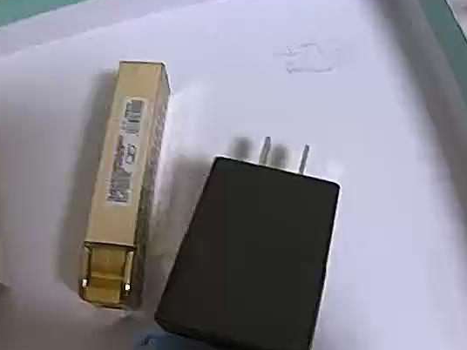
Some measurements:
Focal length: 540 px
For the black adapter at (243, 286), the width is 3.8 cm.
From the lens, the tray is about 19.0 cm away.
